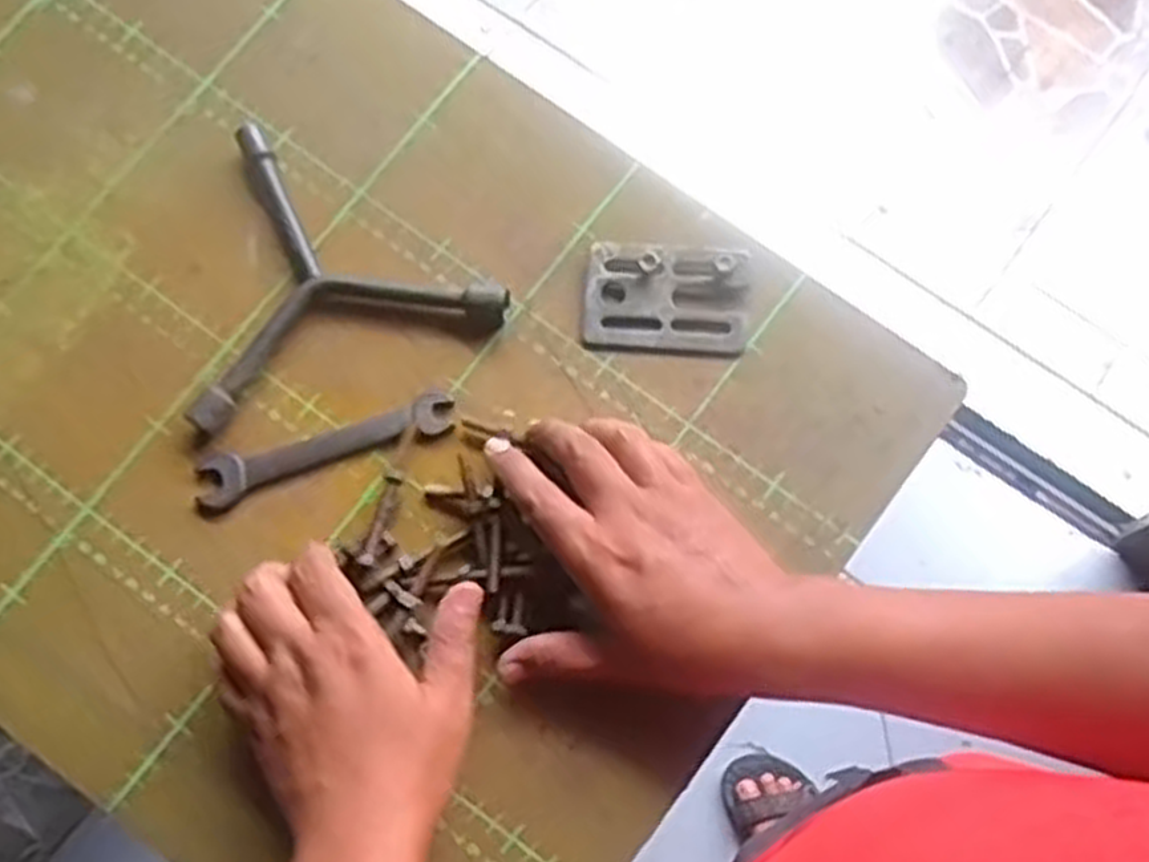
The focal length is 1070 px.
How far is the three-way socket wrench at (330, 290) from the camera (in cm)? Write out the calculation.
Edge pixels: (186, 416), (509, 294)
Real size across the line of sight ≈ 16.7 cm
Size in the image = √((509 - 186)² + (416 - 294)²) = 345 px
Distance = focal length × real size / size in the image = 1070 × 16.7 / 345 = 51.8 cm
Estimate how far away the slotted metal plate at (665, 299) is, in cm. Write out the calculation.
Edge pixels: (582, 295), (747, 303)
Real size across the line of sight ≈ 8.0 cm
Size in the image = √((747 - 582)² + (303 - 295)²) = 165 px
Distance = focal length × real size / size in the image = 1070 × 8.0 / 165 = 51.9 cm
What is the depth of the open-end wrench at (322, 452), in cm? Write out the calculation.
Edge pixels: (196, 496), (455, 405)
Real size across the line of sight ≈ 12.9 cm
Size in the image = √((455 - 196)² + (496 - 405)²) = 275 px
Distance = focal length × real size / size in the image = 1070 × 12.9 / 275 = 50.2 cm
